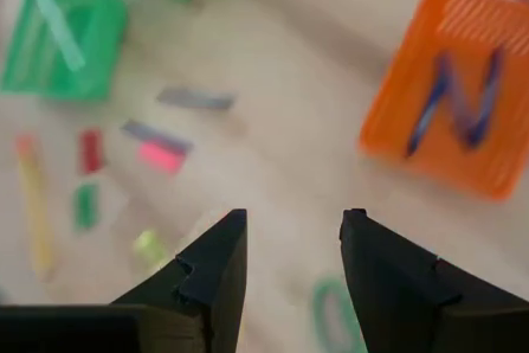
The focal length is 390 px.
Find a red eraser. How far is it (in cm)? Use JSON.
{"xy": [92, 162], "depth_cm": 43.9}
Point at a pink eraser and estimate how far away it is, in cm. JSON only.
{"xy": [163, 158], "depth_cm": 41.4}
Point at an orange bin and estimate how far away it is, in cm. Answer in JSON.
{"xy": [471, 21], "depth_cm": 32.7}
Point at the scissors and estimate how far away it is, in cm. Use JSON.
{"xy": [344, 351], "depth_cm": 32.5}
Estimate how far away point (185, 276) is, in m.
0.07
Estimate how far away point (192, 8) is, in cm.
44.4
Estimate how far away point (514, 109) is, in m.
0.32
